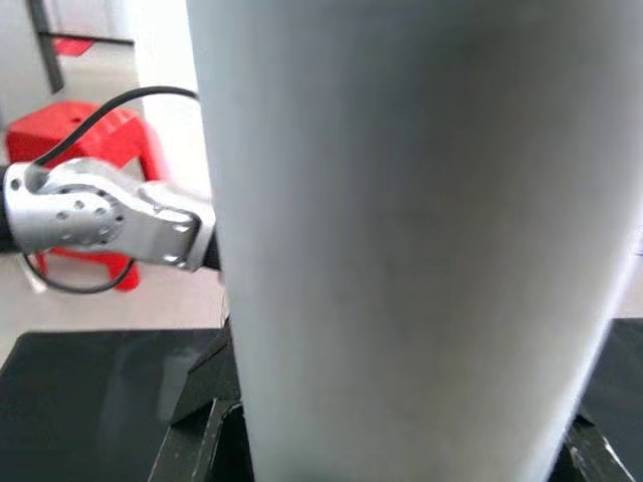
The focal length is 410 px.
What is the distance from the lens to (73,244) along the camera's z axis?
0.933 feet

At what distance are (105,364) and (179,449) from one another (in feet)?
0.727

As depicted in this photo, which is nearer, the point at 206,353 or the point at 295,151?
the point at 295,151

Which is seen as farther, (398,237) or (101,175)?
(101,175)

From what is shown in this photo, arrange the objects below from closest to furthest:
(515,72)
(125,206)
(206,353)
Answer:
(515,72) → (206,353) → (125,206)

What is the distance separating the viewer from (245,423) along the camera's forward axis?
0.065 m

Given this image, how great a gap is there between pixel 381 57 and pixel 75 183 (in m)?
0.299

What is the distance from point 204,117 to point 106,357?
248 millimetres

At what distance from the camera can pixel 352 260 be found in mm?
46

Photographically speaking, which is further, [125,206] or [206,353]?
[125,206]

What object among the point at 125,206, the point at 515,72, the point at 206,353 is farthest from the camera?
the point at 125,206

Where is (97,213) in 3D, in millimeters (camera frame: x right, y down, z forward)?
(-159, -16, 283)

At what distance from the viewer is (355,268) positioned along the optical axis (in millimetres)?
46

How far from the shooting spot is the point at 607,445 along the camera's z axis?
0.064 m

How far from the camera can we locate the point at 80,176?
28.3 cm

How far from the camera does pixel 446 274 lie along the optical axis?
0.147 ft

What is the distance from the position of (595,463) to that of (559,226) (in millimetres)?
42

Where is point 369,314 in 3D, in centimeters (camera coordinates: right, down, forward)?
(0.5, 0.9, 4.8)

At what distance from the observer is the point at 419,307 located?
4.7 centimetres

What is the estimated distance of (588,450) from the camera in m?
0.062

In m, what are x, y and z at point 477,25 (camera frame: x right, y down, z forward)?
(0.014, -0.019, 0.037)

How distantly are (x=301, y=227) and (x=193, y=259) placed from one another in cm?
28.5
